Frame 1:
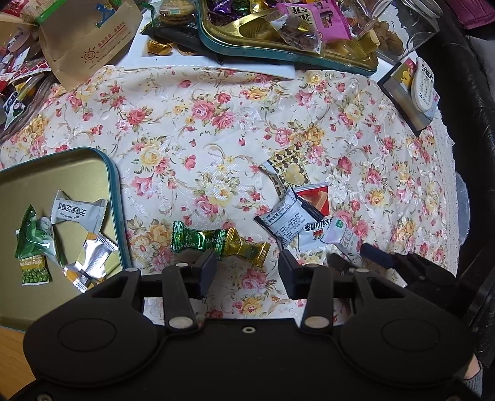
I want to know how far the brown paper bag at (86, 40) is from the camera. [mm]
approx. 180mm

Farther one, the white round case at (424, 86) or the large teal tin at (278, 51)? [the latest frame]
the white round case

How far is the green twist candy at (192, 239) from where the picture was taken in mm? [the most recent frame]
approx. 234mm

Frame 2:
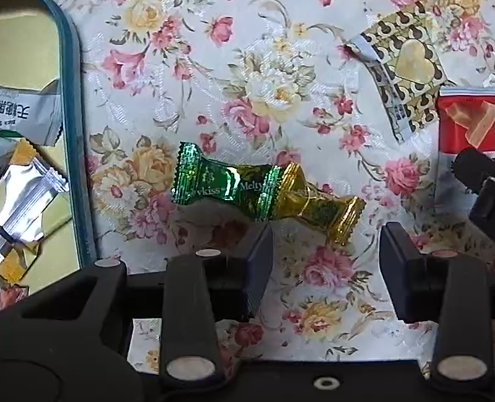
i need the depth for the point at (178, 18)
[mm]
approx. 251mm

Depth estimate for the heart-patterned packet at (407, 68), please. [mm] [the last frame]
approx. 239mm

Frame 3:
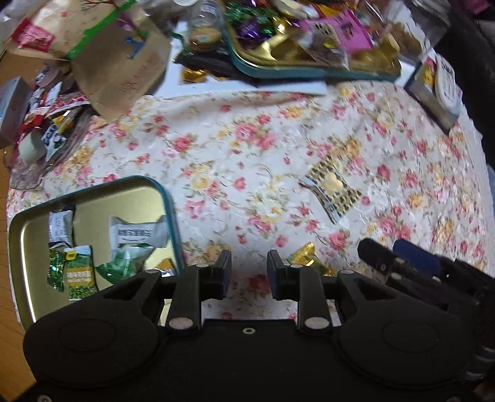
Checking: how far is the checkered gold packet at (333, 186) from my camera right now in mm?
approx. 258mm

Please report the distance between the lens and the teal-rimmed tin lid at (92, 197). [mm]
approx. 258mm

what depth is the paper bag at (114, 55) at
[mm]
approx. 219mm

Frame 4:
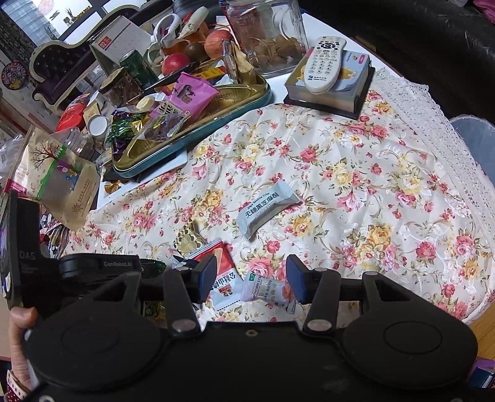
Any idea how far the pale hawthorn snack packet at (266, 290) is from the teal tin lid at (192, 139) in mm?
approx. 250mm

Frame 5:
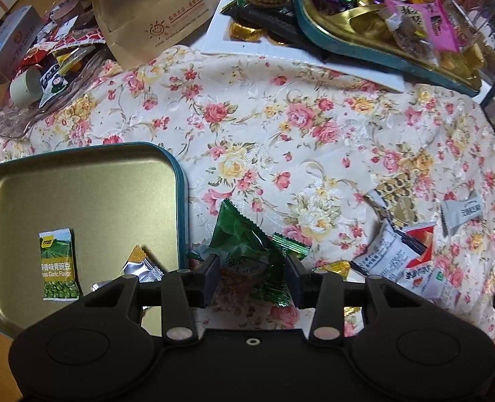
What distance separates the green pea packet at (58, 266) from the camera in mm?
approx. 195mm

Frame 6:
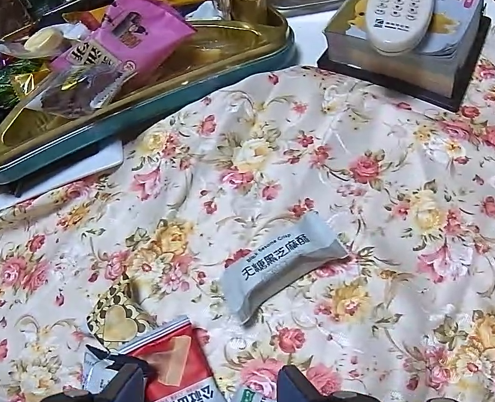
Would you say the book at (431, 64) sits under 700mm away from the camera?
yes

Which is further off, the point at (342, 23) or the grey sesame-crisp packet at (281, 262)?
the point at (342, 23)

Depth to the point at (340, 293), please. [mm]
approx. 264mm

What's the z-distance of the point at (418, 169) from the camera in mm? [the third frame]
approx. 289mm

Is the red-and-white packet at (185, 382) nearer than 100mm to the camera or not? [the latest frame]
no

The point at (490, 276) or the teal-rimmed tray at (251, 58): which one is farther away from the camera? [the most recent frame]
the teal-rimmed tray at (251, 58)

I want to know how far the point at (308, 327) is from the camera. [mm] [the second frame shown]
approx. 270mm

